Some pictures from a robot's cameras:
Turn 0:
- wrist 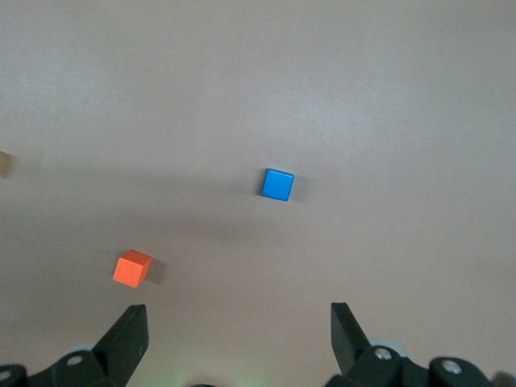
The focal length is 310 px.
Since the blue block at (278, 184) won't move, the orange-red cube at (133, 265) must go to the right in the image to meet it.
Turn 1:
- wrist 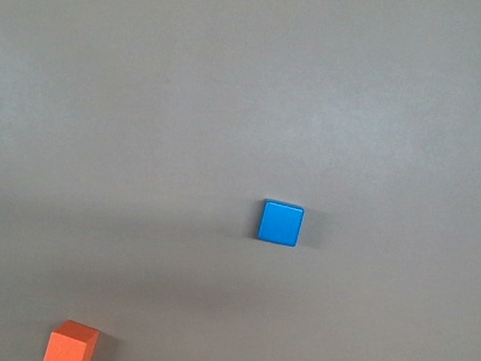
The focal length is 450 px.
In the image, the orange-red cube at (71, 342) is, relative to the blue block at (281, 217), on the left.
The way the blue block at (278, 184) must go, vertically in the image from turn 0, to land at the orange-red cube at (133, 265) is down.
